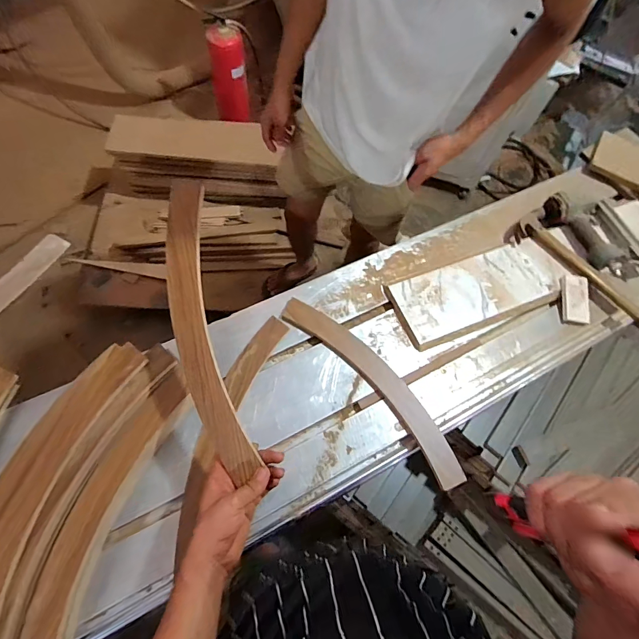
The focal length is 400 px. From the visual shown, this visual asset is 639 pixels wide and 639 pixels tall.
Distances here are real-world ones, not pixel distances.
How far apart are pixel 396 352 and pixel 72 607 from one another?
629 mm

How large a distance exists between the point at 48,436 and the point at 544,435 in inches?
40.08

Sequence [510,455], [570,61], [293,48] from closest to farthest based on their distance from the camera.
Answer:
1. [293,48]
2. [510,455]
3. [570,61]

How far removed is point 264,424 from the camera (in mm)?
692

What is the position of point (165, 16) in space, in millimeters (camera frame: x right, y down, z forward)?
(-779, -1532, 2004)

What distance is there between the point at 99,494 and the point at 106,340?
1.295 m

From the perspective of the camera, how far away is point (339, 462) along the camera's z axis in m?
0.681

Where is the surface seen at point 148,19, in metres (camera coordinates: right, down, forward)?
(-0.847, -1.488, 1.968)

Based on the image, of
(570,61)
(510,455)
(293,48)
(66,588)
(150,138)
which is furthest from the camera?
(570,61)

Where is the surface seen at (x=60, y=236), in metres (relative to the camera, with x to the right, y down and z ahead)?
(-1.200, -0.385, 1.826)

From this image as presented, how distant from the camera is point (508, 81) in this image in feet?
2.365

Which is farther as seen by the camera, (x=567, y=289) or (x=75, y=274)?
(x=75, y=274)

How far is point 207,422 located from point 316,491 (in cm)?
24.4

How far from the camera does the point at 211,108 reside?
94.08 inches

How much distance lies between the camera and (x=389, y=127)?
0.763 meters

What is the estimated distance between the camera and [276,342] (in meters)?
0.752

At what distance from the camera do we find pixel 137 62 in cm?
203.1

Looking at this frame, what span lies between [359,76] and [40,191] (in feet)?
6.537

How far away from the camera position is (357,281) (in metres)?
0.839

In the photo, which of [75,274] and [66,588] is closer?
[66,588]

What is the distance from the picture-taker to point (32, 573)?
0.509 meters

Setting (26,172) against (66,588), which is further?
(26,172)

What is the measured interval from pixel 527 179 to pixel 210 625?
249.4 centimetres
